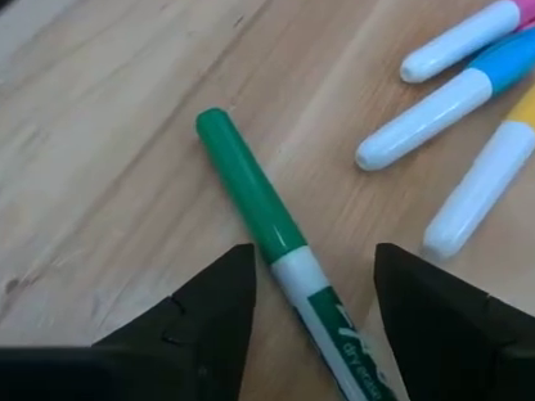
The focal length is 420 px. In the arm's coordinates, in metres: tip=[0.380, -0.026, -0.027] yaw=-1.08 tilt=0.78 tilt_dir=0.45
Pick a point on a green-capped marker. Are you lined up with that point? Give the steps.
Green-capped marker: at (266, 220)
Spot straight below the gripper: (317, 265)
Gap right in the image: about -0.013 m
Gap up in the image: about 0.005 m
Image right, in the arm's axes = (cos(yaw), sin(yaw)) = (cos(-1.08), sin(-1.08)) = (0.471, -0.882)
Image up, in the arm's axes = (-sin(yaw), cos(yaw)) = (0.882, 0.471)
Move = gap right * image right + gap up * image up = -0.013 * (0.471, -0.882) + 0.005 * (0.882, 0.471) = (-0.002, 0.014) m
New position = tip + move = (0.380, -0.026) + (-0.002, 0.014) = (0.378, -0.012) m
Length of the move = sqrt((-0.002)^2 + 0.014^2) = 0.014 m
Lined up (within 0.02 m)? 0.014 < 0.02, so yes
